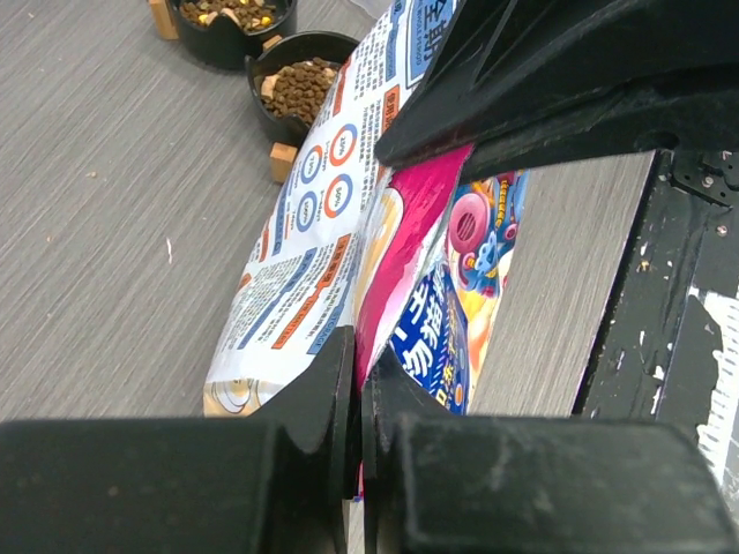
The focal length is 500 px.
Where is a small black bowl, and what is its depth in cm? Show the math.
Location: (218, 43)
Edge pixels: (179, 35), (289, 35)
Apparent size = 289 - 179 = 110 px
True size ≈ 10.9 cm
Distance from the camera = focal length × true size / apparent size = 500 × 10.9 / 110 = 49.5 cm
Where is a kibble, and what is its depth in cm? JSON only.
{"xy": [297, 87], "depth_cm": 47.4}
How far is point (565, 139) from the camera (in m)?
0.13
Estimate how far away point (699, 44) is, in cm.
9.6
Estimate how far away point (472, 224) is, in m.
0.26
